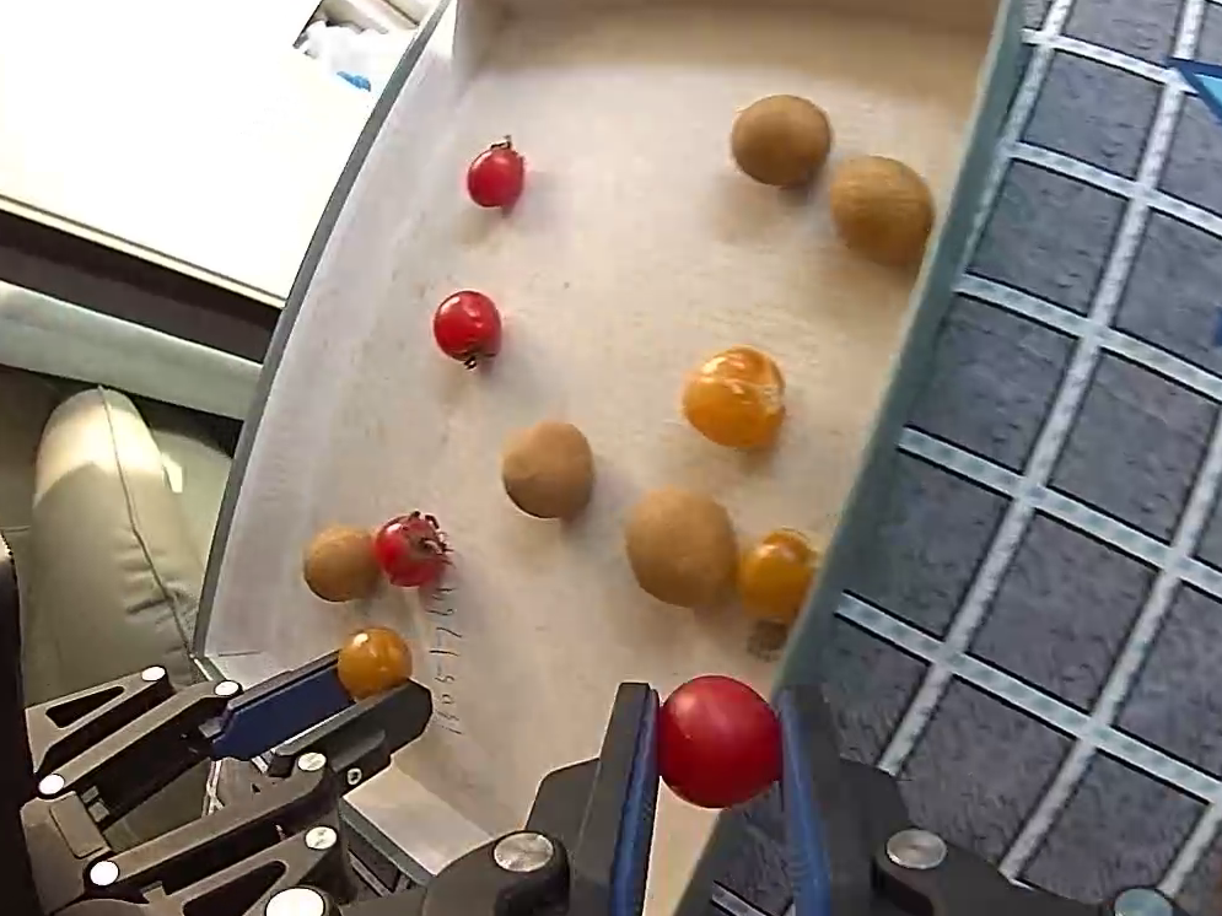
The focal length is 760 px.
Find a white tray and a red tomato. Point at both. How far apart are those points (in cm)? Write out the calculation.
White tray: at (640, 259), depth ≈ 21.3 cm
Red tomato: at (715, 725), depth ≈ 11.5 cm
Gap in the image plane ≈ 11.1 cm
Depth gap = 21.3 - 11.5 = 9.8 cm
Total distance = √(gap in the image plane² + depth gap²) = √(11.1² + 9.8²) = 14.8 cm
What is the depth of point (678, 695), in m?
0.12
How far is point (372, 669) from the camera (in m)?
0.20
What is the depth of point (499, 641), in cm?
21.9
